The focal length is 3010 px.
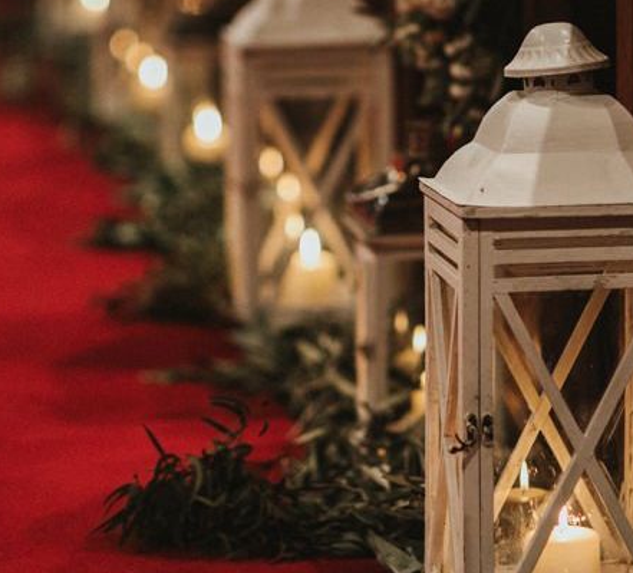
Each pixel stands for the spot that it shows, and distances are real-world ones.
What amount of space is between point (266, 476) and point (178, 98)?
520 cm

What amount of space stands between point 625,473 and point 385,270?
6.10ft

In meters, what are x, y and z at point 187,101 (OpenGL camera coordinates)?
(-0.51, 0.73, -11.90)

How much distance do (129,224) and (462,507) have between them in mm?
6034

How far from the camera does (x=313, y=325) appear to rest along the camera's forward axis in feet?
28.5

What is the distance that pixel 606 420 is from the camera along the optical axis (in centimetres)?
501

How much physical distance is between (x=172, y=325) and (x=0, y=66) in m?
7.56

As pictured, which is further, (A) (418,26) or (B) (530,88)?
(A) (418,26)

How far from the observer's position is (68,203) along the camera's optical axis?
1208 cm

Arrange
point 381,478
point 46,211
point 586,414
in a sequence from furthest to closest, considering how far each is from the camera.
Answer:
1. point 46,211
2. point 381,478
3. point 586,414

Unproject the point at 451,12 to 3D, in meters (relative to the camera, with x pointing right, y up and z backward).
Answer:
(0.31, 0.64, -7.04)

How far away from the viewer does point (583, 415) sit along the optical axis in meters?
5.11

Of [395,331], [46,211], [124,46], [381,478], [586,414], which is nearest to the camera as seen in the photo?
[586,414]

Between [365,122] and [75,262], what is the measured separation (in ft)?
6.91

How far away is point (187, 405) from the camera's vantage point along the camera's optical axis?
7831 mm

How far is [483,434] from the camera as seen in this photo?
499cm

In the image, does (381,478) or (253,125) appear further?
(253,125)

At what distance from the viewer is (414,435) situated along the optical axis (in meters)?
6.83

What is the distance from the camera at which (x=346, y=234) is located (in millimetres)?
8942

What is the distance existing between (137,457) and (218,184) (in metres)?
4.19

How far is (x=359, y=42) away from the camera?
8618mm

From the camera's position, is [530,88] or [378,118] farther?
[378,118]

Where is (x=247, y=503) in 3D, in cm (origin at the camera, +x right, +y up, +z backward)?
(-14, -45, -624)
